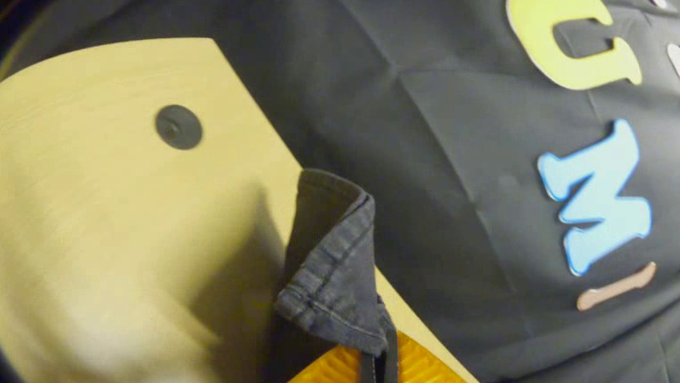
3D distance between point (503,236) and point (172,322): 25.9 inches.
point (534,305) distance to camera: 24.0 inches.
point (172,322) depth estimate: 7.0 inches.
